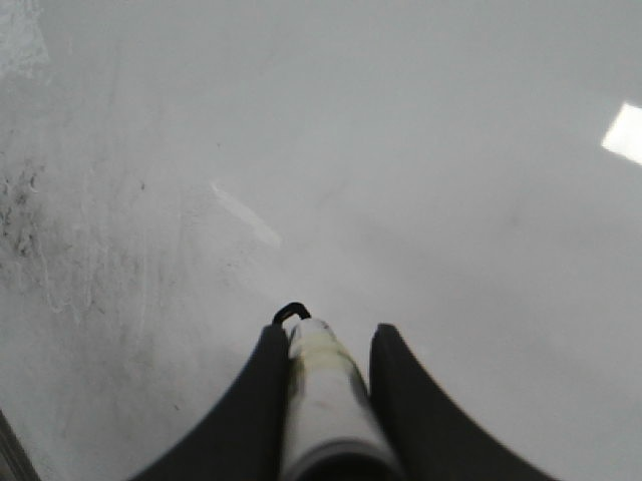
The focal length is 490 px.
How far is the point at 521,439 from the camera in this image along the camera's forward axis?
0.503 ft

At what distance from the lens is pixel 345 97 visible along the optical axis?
198mm

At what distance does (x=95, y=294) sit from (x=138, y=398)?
5.3cm

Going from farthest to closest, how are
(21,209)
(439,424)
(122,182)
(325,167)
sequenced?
1. (21,209)
2. (122,182)
3. (325,167)
4. (439,424)

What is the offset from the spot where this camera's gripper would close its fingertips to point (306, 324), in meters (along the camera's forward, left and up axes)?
(0.061, 0.007, -0.002)

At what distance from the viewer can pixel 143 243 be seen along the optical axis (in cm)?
22.2

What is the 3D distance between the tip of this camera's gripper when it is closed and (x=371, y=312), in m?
0.063

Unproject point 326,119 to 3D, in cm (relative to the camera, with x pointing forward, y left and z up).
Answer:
(19.9, -0.1, 4.5)

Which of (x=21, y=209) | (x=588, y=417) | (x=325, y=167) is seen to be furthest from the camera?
(x=21, y=209)

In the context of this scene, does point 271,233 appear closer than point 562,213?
No

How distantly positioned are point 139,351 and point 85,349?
0.097 feet

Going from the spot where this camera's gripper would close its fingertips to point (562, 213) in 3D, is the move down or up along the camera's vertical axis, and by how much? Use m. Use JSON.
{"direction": "up", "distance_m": 0.037}

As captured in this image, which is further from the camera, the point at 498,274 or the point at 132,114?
the point at 132,114

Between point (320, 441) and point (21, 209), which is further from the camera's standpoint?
point (21, 209)

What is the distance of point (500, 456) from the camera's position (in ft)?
0.217

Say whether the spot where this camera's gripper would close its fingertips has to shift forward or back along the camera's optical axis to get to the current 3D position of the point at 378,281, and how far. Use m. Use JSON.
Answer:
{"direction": "forward", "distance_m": 0.062}

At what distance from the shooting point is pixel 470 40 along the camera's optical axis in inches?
7.16

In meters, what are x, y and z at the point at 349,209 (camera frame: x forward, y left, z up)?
(0.188, -0.009, 0.008)

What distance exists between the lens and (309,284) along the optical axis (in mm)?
189

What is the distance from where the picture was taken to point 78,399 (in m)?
0.216

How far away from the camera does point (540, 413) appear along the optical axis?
0.501 ft

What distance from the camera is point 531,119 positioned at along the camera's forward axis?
0.555ft

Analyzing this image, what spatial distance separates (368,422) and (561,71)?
141mm

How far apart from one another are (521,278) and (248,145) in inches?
4.76

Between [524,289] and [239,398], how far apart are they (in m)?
0.111

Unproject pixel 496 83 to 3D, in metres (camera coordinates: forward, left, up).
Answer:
(0.176, -0.061, 0.052)
